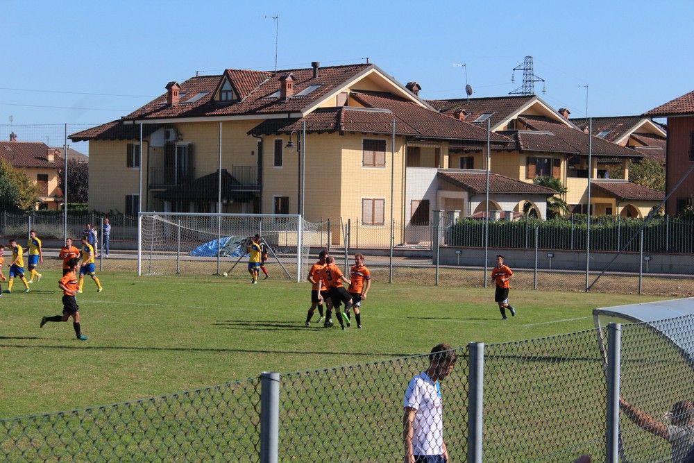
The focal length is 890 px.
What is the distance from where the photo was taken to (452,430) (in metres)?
9.27

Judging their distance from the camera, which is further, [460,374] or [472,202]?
[472,202]

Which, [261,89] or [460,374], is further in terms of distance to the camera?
[261,89]

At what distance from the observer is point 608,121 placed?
79.1 meters

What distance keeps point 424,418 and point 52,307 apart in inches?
731

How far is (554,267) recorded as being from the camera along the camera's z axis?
3828 centimetres

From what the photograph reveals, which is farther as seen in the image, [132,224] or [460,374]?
[132,224]

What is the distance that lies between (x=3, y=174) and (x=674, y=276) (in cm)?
5259

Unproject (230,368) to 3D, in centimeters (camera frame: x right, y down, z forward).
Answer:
(-184, 216, 1412)

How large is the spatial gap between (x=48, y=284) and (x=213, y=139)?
2568 centimetres

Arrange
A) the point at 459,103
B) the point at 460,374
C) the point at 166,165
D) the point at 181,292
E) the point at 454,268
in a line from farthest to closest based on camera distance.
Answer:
the point at 459,103
the point at 166,165
the point at 454,268
the point at 181,292
the point at 460,374

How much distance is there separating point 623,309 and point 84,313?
16894 millimetres

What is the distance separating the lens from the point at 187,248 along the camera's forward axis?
39.3 m

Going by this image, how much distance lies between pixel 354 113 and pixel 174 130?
12.4m

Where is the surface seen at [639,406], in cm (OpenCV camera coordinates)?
(242, 145, 740)

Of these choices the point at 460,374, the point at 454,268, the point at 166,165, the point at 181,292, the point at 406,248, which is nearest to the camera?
the point at 460,374

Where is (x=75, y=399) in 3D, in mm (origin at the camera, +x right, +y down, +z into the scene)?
(-3520, 2176, 11594)

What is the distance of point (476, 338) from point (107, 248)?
99.8ft

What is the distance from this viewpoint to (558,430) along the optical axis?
8.94 m

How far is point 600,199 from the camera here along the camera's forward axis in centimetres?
6178

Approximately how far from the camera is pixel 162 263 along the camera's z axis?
38031mm

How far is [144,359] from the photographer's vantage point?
14.9 metres

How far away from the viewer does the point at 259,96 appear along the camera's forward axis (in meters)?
55.5
